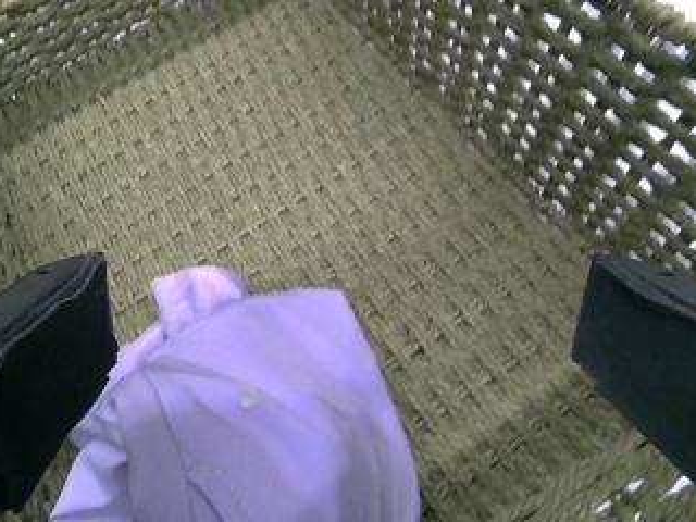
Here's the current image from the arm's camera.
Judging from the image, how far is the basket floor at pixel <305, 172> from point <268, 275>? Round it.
Just about 6 centimeters.

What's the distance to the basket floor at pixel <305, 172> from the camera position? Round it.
27 centimeters from the camera.

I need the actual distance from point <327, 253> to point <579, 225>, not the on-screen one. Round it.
I'd say 12 centimeters.

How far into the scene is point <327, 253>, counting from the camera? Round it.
25 centimeters, roughly.

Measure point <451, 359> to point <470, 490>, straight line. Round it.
Approximately 5 centimeters.

